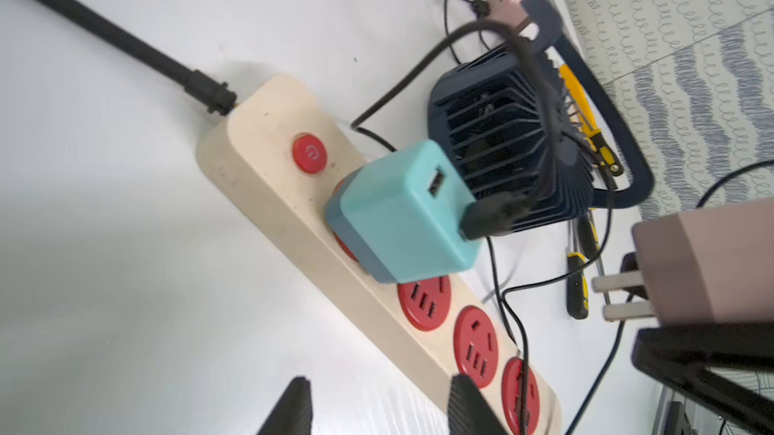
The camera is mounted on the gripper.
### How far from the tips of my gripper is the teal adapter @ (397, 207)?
About 2.1 in

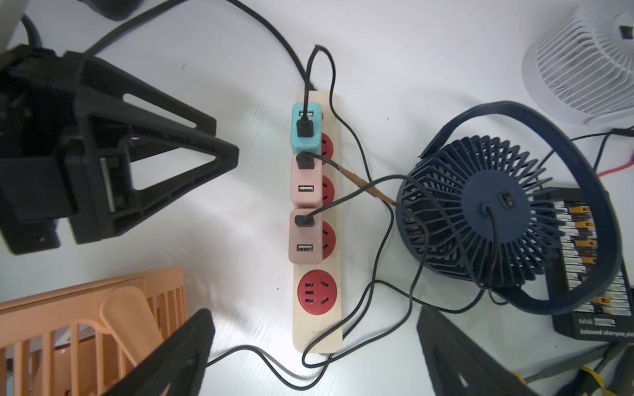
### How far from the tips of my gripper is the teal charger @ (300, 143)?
About 5.0 in

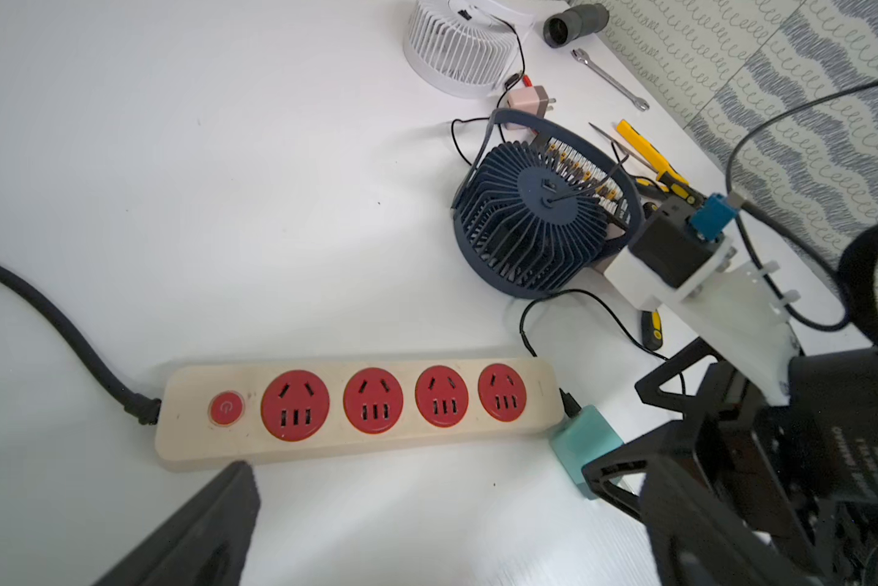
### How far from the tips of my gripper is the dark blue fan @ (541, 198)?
About 11.3 in

